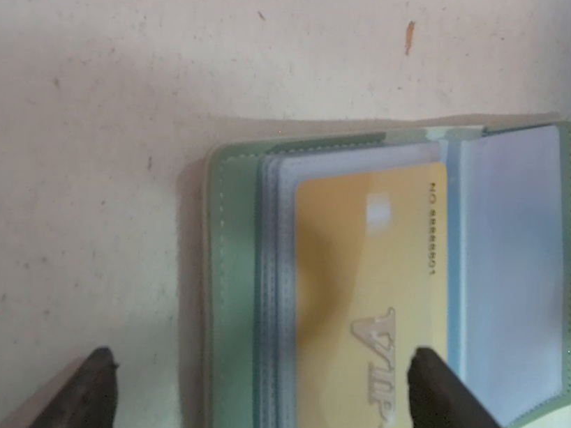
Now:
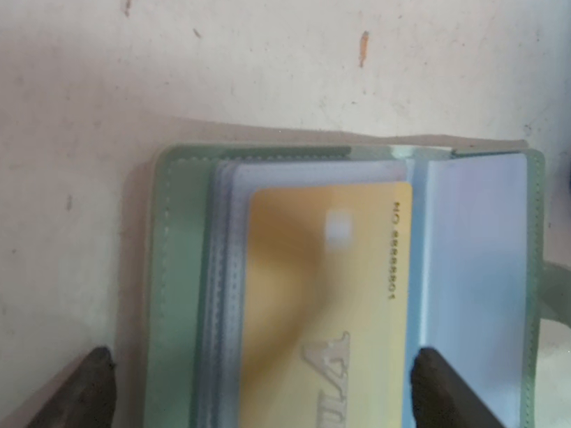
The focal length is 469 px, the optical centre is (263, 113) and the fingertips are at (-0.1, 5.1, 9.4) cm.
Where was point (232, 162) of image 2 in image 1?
[277, 156]
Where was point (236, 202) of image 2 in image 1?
[283, 193]
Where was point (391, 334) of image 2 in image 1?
[433, 307]
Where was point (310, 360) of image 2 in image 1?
[359, 335]
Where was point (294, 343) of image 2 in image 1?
[342, 321]
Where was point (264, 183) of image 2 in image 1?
[308, 174]
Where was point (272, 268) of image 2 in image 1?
[318, 254]
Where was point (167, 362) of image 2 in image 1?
[228, 341]
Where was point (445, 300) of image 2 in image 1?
[484, 271]
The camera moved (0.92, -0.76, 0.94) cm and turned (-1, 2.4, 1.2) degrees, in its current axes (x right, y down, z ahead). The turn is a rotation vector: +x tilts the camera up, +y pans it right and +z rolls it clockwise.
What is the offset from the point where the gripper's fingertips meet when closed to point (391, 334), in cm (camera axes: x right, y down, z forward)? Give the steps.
Match in image 1: (433, 307)
Lens distortion: small
Corrected for the turn = (433, 307) rotated by (1, -2.4, -1.2) degrees = (414, 291)
Shift in y = 291 − 334 = -43 px
Pixels from centre = 291 − 113 = 178 px
Depth = (focal length × move down − pixels from centre × move ahead) / shift = (469 × (-0.76) − 178 × 0.94) / (-43) = (-356.44 − 167.32) / (-43) = -523.76 / (-43) = 12.2 cm
Right of the camera ≈ 3.3 cm
Down from the camera ≈ 5.4 cm
From the fingertips = (right, down, depth) − fingertips = (3.3, 5.4, 12.2) − (-0.1, 5.1, 9.4) = (3.4, 0.3, 2.8) cm
Is that point where the fingertips would close? no
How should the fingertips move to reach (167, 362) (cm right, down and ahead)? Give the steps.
Match in image 1: (228, 341)
Lens distortion: small
Corrected for the turn = (228, 341) rotated by (1, -2.4, -1.2) degrees = (213, 333)
Shift in x = 213 − 167 = 46 px
Pixels from centre = 213 − 263 = -50 px
Depth = (focal length × move right − pixels from centre × move ahead) / shift = (469 × 0.92 − (-50) × 0.94) / 46 = (431.48 − (-47)) / 46 = 478.48 / 46 = 10.4 cm
Right of the camera ≈ -2.1 cm
Down from the camera ≈ 5.2 cm
From the fingertips = (right, down, depth) − fingertips = (-2.1, 5.2, 10.4) − (-0.1, 5.1, 9.4) = (-2.0, 0.1, 1.0) cm
Is that point where the fingertips would close? maybe
